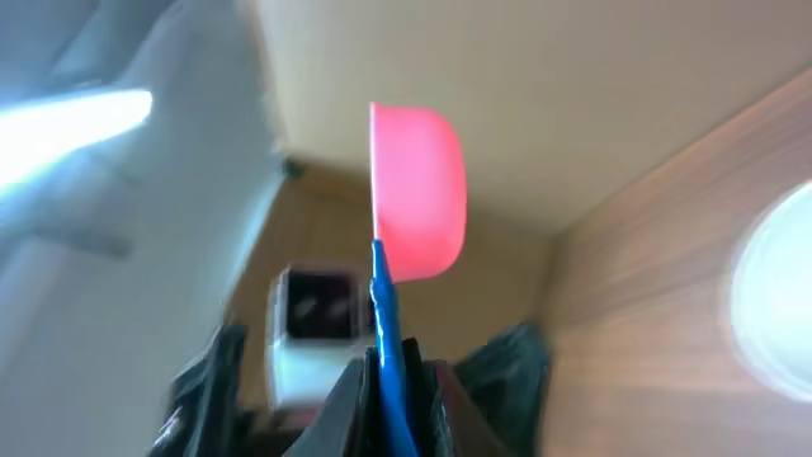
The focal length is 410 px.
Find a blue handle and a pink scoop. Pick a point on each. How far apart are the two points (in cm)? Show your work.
Blue handle: pixel (390, 405), depth ≈ 8.2 cm
Pink scoop: pixel (419, 166), depth ≈ 13.8 cm
Difference across the image ≈ 5.6 cm
Depth difference = 13.8 - 8.2 = 5.6 cm
Distance = sqrt(difference across the image^2 + depth difference^2) = sqrt(5.6^2 + 5.6^2) = 7.9 cm
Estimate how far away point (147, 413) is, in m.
2.21
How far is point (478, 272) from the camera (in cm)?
103.9
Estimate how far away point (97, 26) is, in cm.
209.3
